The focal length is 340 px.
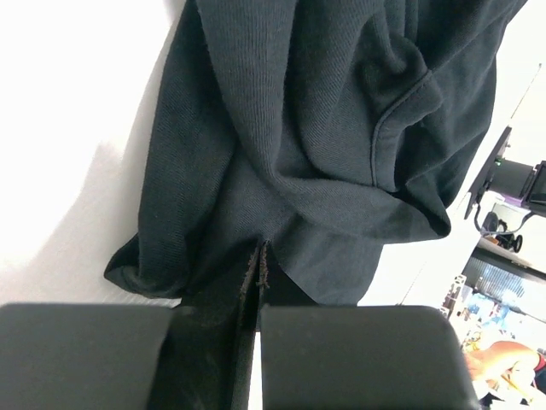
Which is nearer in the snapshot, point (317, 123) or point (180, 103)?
point (180, 103)

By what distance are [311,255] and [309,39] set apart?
0.097 meters

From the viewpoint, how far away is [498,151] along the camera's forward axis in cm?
60.2

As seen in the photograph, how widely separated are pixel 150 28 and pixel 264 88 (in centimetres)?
3.4

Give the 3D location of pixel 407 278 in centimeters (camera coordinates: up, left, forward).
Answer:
(-9.4, -17.8, 44.3)

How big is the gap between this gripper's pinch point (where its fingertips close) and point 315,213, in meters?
0.029

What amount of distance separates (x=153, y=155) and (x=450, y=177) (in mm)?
188

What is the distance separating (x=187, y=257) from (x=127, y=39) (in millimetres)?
66

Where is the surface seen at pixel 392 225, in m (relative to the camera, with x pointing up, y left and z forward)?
(-0.010, -0.066, 0.185)

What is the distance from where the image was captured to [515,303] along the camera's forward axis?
3770 millimetres

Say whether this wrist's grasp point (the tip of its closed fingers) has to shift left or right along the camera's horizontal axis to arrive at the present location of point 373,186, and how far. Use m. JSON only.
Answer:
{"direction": "right", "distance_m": 0.055}

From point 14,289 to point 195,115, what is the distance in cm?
6.5

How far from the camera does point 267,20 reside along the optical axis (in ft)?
0.305

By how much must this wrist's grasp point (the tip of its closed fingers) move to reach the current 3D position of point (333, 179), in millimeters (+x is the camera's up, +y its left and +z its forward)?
(29, -33, 0)

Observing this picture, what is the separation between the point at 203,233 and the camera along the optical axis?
0.116m

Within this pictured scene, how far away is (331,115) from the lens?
130mm

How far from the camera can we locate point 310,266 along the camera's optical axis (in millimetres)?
169

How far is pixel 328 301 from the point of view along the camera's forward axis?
194 millimetres

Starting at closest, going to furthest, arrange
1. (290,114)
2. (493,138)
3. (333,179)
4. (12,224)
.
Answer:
(12,224)
(290,114)
(333,179)
(493,138)

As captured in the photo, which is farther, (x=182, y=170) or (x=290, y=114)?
(x=290, y=114)

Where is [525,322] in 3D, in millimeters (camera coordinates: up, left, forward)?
(-1289, -2847, 3743)

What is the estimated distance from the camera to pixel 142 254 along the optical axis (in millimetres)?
99

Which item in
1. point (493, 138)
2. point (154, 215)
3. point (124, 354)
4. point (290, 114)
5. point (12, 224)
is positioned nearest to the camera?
point (124, 354)

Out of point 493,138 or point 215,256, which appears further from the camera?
point 493,138

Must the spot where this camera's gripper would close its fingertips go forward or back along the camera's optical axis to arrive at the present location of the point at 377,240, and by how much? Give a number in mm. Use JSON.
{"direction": "forward", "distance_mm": 32}

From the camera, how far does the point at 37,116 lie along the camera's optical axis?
0.073m

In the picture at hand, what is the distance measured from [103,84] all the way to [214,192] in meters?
0.046
